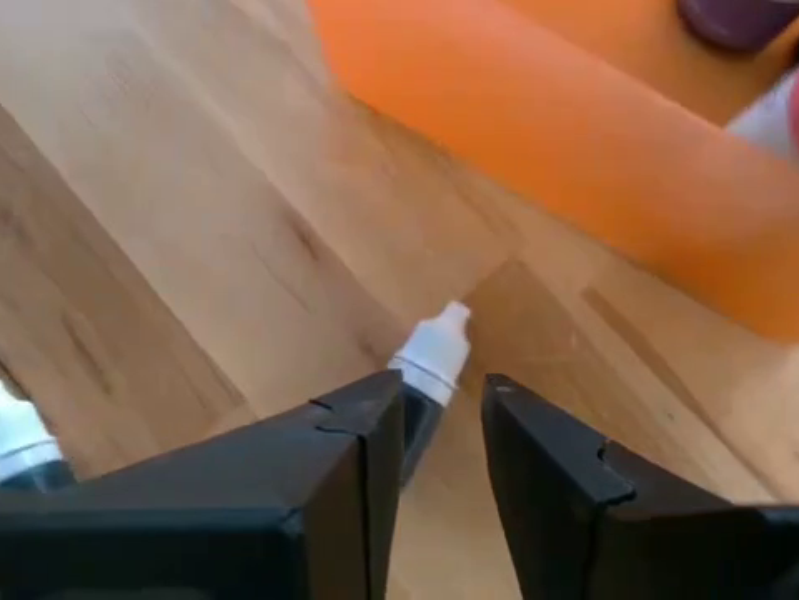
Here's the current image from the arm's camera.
A puck slides from the tray @ column 605, row 152 horizontally toward the right border of the image. Will it go over the image's central vertical line?
Answer:
no
If the tray @ column 605, row 152 were pushed directly away from the centre of the photo, which way would it move in the image, left or right?
Answer:
right
